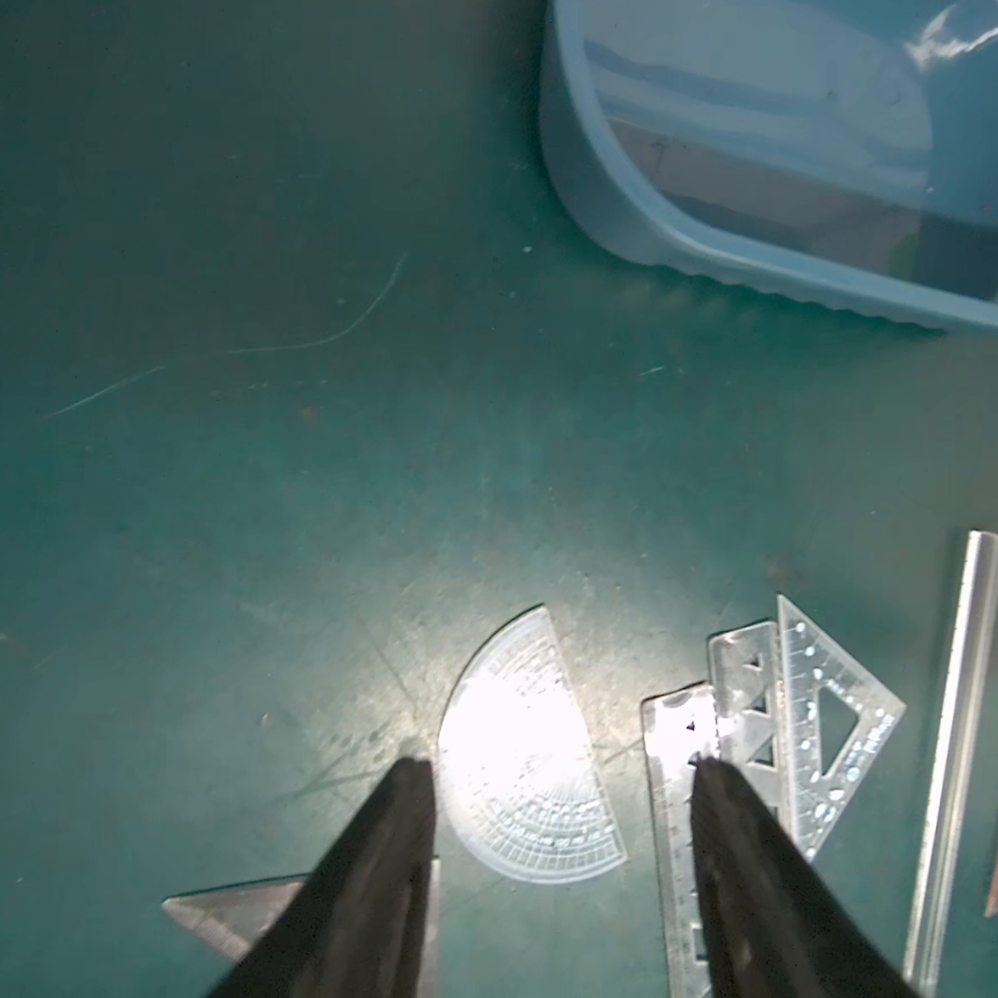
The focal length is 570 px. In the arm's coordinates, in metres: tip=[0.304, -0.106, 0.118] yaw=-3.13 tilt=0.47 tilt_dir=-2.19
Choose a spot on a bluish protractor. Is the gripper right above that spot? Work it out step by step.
Bluish protractor: at (517, 684)
Going straight down, the gripper lands at: (476, 598)
Gap right in the image ≈ 0.015 m
Gap up in the image ≈ -0.030 m
Image right, in the arm's axes = (cos(yaw), sin(yaw)) = (cos(-3.13), sin(-3.13)) = (-1.000, -0.012)
Image up, in the arm's axes = (-sin(yaw), cos(yaw)) = (0.012, -1.000)
Move = gap right × image right + gap up × image up = 0.015 × (-1.000, -0.012) + (-0.030) × (0.012, -1.000) = (-0.015, 0.030) m
Target = tip + move = (0.304, -0.106) + (-0.015, 0.030) = (0.289, -0.076) m
Distance to move = √((-0.015)² + 0.030²) = 0.034 m
Lined up (within 0.02 m)? 0.034 ≥ 0.02, so no
